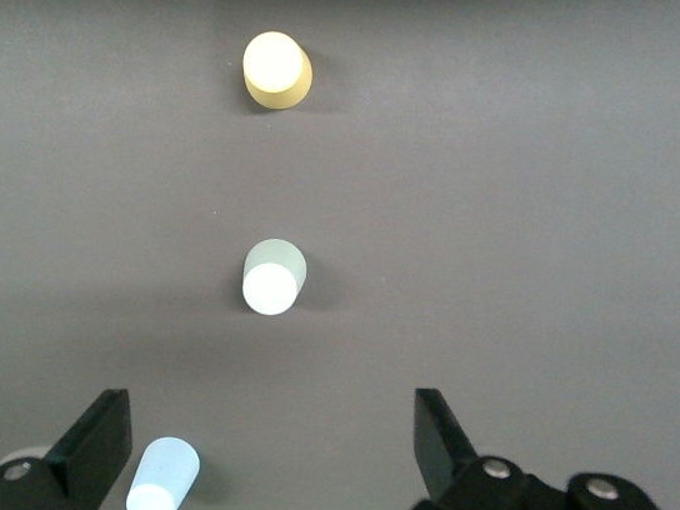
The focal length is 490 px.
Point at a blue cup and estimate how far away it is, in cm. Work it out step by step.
Location: (163, 485)
Opposite edges: (136, 470), (185, 495)
Apparent size = √((185 - 136)² + (495 - 470)²) = 55 px
True size ≈ 6.6 cm
Depth = focal length × true size / apparent size = 490 × 6.6 / 55 = 58.8 cm
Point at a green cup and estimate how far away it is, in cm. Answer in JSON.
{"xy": [273, 276], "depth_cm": 48.6}
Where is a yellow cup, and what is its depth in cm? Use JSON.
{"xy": [275, 68], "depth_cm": 46.2}
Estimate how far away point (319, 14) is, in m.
0.532
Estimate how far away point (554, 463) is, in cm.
61.5
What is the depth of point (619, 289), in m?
0.573
